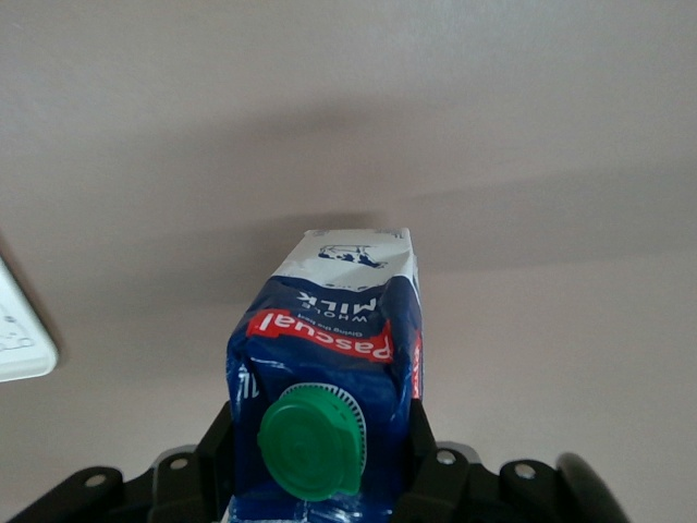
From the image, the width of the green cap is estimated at 31 mm.
